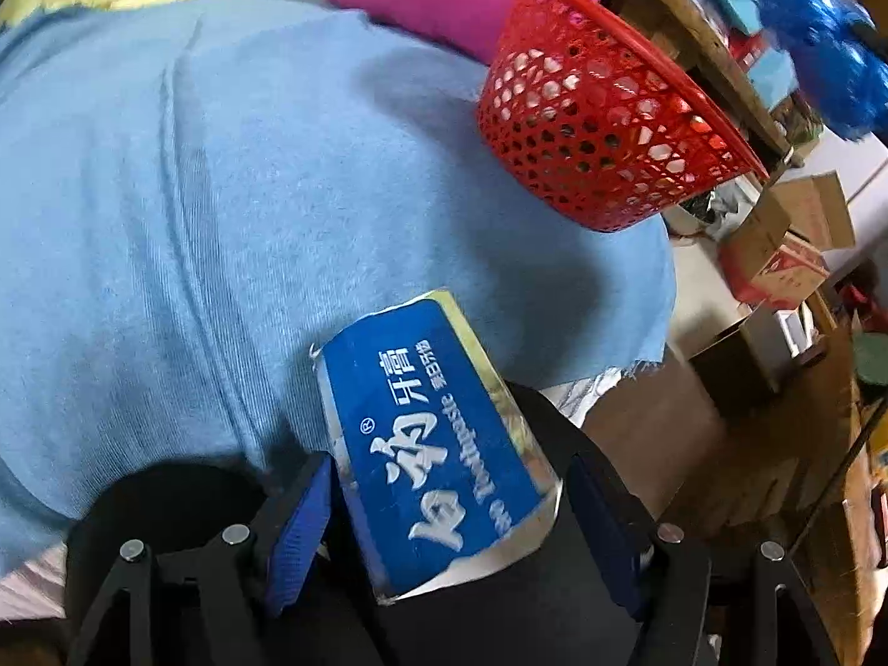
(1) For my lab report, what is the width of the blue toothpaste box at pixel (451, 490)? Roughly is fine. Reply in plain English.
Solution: To grasp the blue toothpaste box at pixel (451, 490), the gripper must open about 6 centimetres.
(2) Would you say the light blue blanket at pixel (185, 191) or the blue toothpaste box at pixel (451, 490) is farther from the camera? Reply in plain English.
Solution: When the light blue blanket at pixel (185, 191) and the blue toothpaste box at pixel (451, 490) are compared by camera distance, the farther is the light blue blanket.
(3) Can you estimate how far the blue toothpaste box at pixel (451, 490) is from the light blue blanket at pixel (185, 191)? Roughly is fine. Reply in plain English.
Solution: A straight line from the light blue blanket at pixel (185, 191) to the blue toothpaste box at pixel (451, 490) would be 17 centimetres long.
